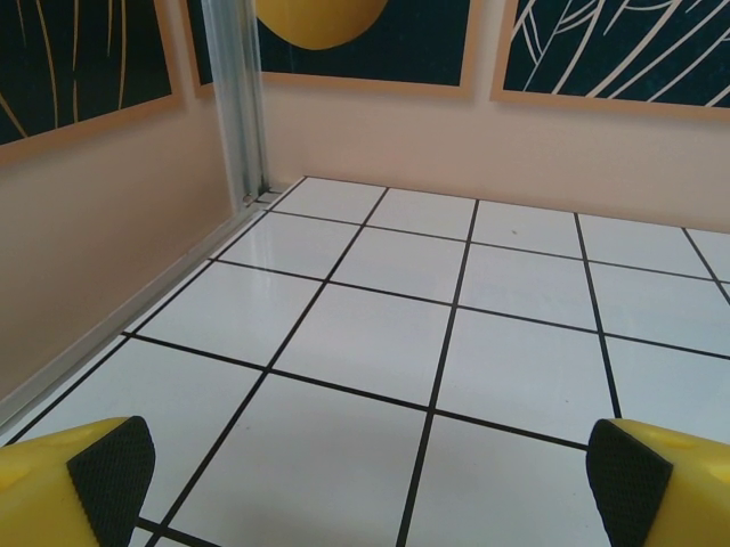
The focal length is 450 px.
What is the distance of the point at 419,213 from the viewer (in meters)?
0.459

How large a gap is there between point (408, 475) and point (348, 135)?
1.258ft

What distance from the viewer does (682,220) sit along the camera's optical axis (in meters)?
0.447

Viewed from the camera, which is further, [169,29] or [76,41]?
[169,29]

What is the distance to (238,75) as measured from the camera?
18.63 inches

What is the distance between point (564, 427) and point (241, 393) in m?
0.179

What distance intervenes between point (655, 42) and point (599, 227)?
163 millimetres

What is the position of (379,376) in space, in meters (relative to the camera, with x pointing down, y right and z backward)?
(0.060, 0.010, -0.271)

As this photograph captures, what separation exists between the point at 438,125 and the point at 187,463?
0.389 metres

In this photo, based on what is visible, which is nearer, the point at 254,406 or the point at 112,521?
the point at 112,521

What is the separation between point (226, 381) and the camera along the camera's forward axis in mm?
266

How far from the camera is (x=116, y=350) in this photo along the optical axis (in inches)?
11.24

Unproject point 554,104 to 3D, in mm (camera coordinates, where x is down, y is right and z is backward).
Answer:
(-164, 183, -428)

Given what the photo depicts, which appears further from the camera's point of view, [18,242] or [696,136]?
[696,136]

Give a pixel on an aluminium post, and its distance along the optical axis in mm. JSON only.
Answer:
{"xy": [237, 103], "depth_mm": 487}

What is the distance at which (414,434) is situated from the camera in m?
0.236

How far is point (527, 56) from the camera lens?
0.414 meters

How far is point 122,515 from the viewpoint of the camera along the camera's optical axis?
0.279 feet
